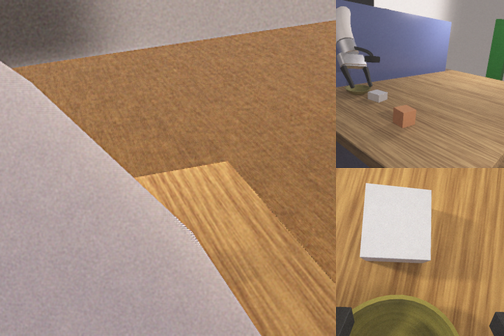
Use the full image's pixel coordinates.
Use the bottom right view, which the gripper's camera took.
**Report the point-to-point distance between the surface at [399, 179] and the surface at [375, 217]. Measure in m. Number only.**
0.062

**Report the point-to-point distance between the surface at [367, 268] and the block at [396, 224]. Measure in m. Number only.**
0.049

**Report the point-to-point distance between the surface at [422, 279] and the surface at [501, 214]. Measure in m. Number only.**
0.107

